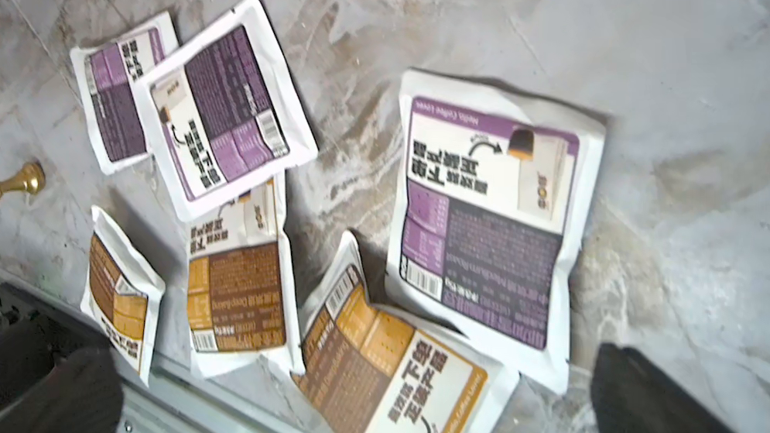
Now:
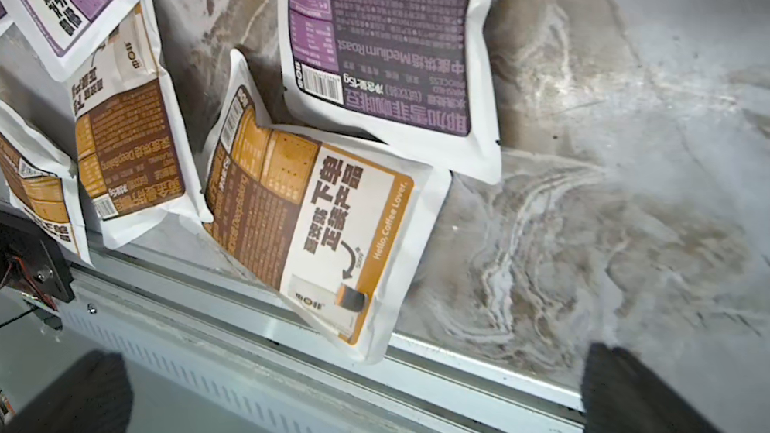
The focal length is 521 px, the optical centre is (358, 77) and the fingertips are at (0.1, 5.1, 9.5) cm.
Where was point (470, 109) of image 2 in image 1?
[548, 331]
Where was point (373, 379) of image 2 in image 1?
out of view
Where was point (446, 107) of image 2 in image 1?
[529, 325]
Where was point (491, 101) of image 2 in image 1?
[566, 329]
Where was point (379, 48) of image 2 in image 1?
[481, 268]
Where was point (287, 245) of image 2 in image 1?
[372, 410]
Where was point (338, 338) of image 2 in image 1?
out of view
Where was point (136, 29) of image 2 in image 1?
[266, 197]
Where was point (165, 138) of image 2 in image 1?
[276, 293]
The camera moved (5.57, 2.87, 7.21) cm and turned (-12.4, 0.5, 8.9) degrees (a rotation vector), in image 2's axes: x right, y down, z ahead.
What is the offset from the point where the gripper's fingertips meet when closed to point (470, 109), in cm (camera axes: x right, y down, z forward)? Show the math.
In image 1: (548, 331)
Lens distortion: small
With the camera's turn undone = (548, 331) rotated by (12.4, -0.5, -8.9) degrees = (556, 174)
Shift in x = 556 - 470 = 86 px
Pixels from centre = 556 - 358 = 198 px
Depth = (focal length × move right - pixels from centre × move ahead) / shift = (521 × 5.57 - 198 × 7.21) / 86 = (2901.97 - 1427.58) / 86 = 1474.39 / 86 = 17.1 cm
Right of the camera = (x - centre x) × depth / focal length = (470 - 358) × 17.1 / 521 = 3.7 cm
Down from the camera = (y - centre y) × depth / focal length = (109 - 77) × 17.1 / 521 = 1.1 cm
Offset = (right, down, depth) - fingertips = (3.7, 1.1, 17.1) - (0.1, 5.1, 9.5) = (3.6, -4.0, 7.6) cm
Would closing now pinch that exact spot? no
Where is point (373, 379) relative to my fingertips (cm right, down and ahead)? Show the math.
In image 1: out of view, so can't triangulate
Depth by eye ≈ 28.7 cm
Right of the camera ≈ 0.8 cm
Down from the camera ≈ 15.5 cm
Offset = (right, down, depth) - fingertips = (0.8, 15.5, 28.7) - (0.1, 5.1, 9.5) = (0.7, 10.4, 19.2) cm
Would closing now pinch that exact spot? no
